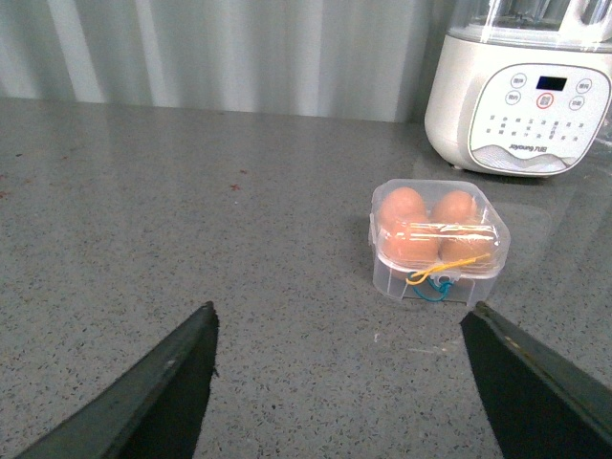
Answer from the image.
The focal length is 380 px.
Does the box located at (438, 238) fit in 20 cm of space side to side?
yep

